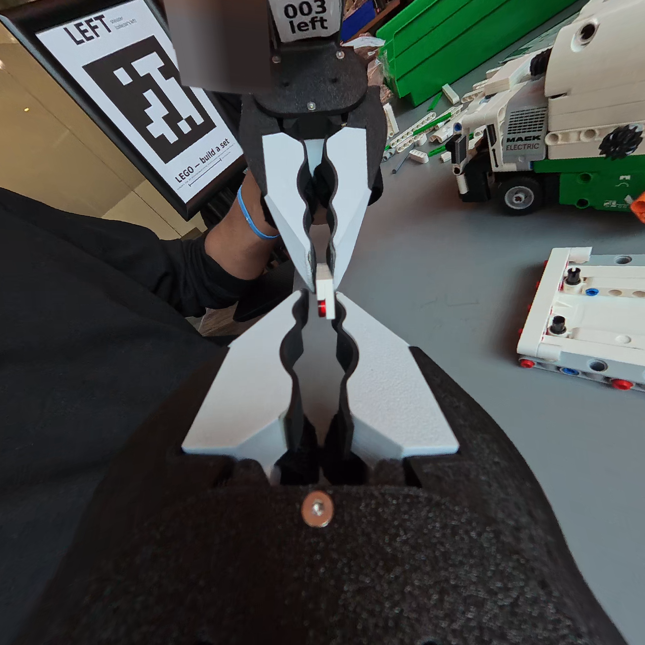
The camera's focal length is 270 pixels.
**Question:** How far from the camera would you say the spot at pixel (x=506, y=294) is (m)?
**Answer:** 0.169 m

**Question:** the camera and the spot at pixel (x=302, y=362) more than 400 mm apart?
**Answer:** No

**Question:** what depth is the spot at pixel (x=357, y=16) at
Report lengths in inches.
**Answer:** 79.9 in

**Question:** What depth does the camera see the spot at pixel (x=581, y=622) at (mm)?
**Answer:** 40 mm

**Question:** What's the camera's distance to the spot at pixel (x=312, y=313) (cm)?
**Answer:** 26.4 cm

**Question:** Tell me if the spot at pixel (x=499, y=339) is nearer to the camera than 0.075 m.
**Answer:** No

